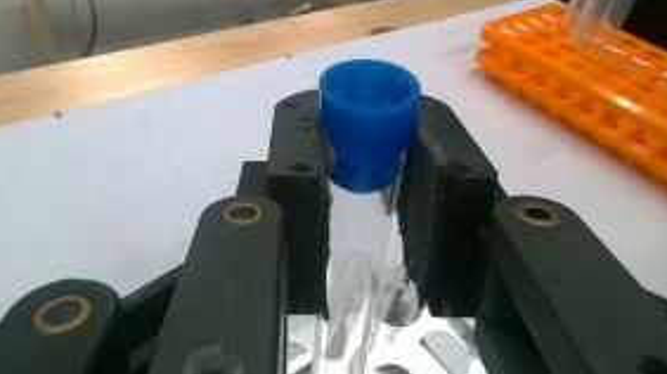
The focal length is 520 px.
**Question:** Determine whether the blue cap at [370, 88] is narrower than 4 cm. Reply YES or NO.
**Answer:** YES

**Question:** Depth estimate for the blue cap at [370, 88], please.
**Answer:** Approx. 11.1 cm

